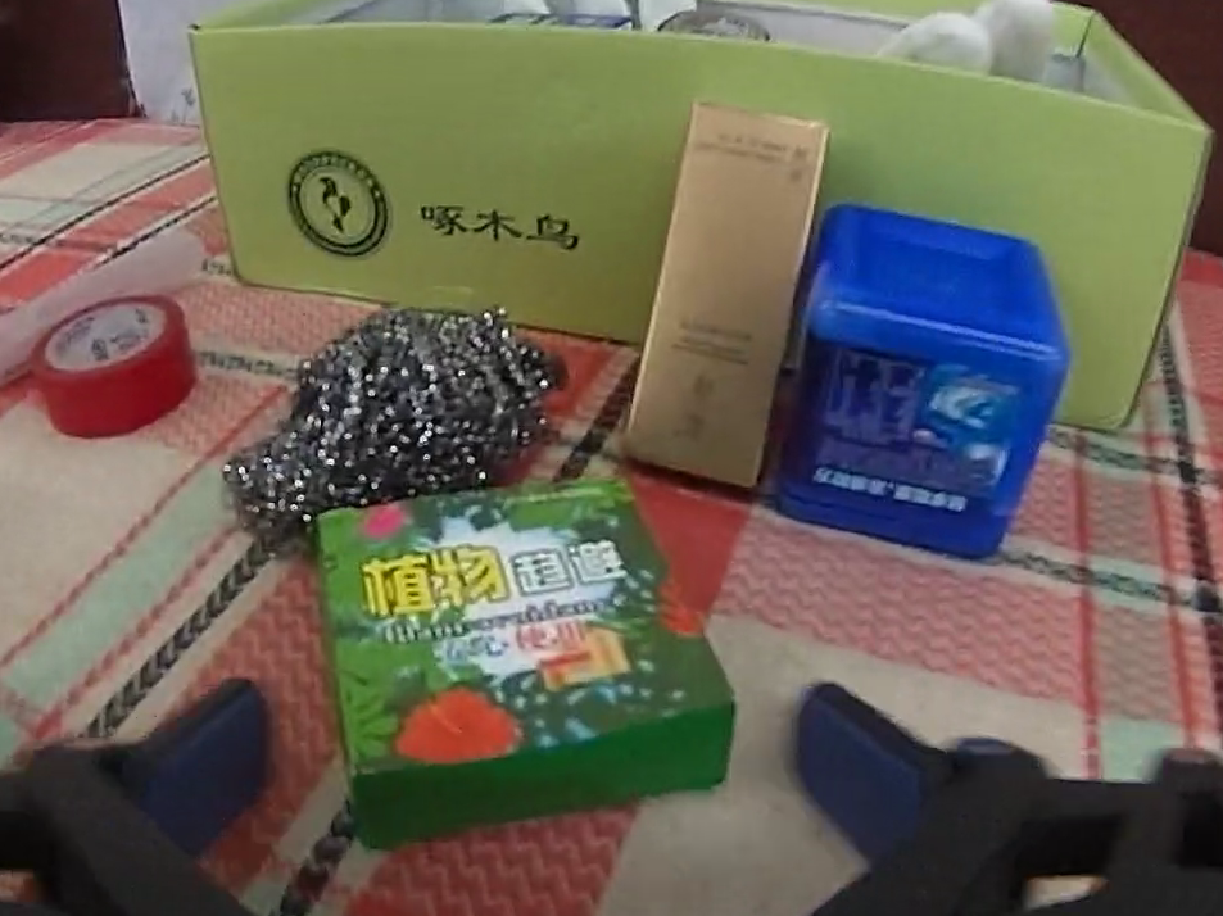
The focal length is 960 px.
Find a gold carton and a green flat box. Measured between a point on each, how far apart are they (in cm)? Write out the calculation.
Gold carton: pixel (726, 291), depth ≈ 19.9 cm
Green flat box: pixel (521, 651), depth ≈ 15.0 cm
Difference across the image ≈ 7.9 cm
Depth difference = 19.9 − 15.0 = 4.9 cm
Straight-line distance = √(difference across the image² + depth difference²) = √(7.9² + 4.9²) = 9.3 cm
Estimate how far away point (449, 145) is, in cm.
24.6
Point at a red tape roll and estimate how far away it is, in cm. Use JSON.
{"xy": [113, 364], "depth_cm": 23.5}
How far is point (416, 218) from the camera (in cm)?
26.5
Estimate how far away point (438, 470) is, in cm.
19.1
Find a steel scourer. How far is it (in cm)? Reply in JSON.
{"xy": [399, 413], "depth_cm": 18.9}
